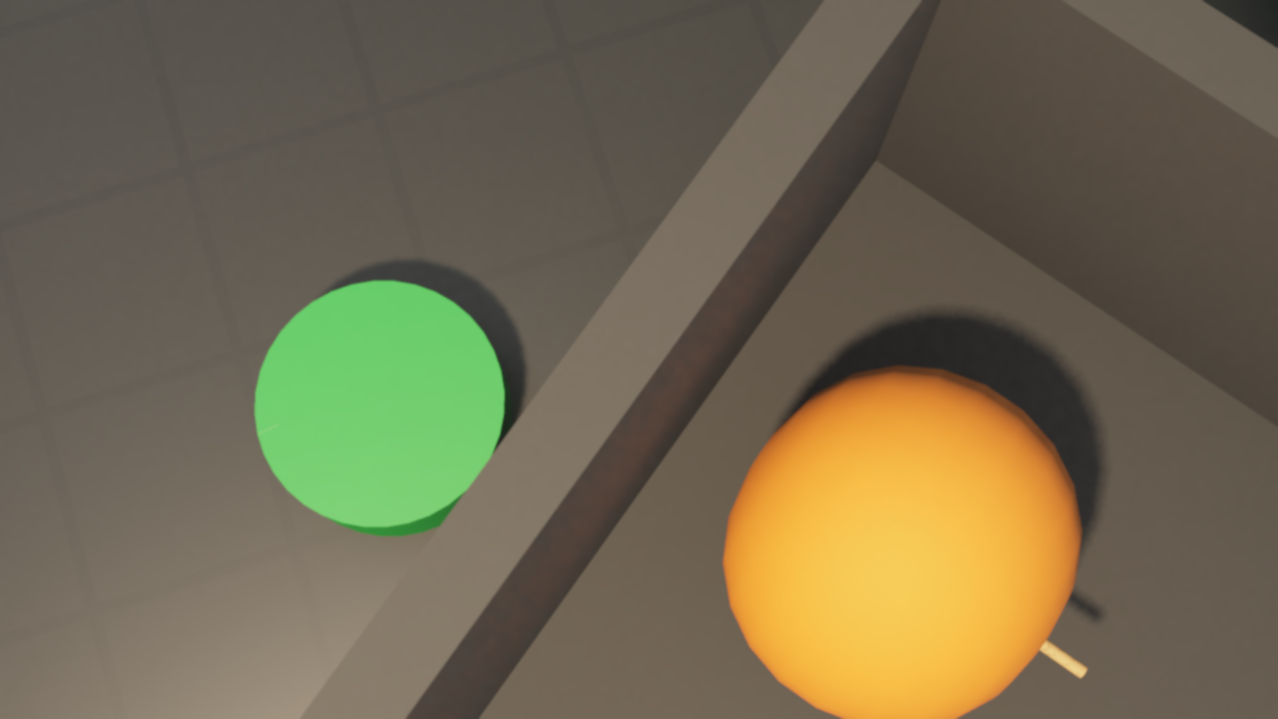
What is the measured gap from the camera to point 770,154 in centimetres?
27.3

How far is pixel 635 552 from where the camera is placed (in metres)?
0.378

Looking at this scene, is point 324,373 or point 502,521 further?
point 324,373

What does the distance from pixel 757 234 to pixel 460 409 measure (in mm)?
112

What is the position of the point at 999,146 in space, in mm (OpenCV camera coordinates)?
(72, -43, 344)

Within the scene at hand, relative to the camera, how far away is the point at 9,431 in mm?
387

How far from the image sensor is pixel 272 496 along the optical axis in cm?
38.4

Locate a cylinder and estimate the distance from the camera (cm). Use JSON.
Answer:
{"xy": [381, 406], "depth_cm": 36.6}

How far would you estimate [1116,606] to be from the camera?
14.74 inches

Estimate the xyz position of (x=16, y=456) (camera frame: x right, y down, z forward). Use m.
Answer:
(-0.140, 0.022, 0.386)

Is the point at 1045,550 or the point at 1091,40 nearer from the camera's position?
the point at 1091,40

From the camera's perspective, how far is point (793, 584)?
0.316 m

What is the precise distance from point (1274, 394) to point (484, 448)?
0.553 ft

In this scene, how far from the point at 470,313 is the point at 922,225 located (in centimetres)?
10.5

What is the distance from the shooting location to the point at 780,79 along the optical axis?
0.276m

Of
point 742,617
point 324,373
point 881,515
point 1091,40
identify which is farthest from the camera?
point 324,373

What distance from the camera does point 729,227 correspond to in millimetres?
271

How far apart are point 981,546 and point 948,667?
0.023 meters
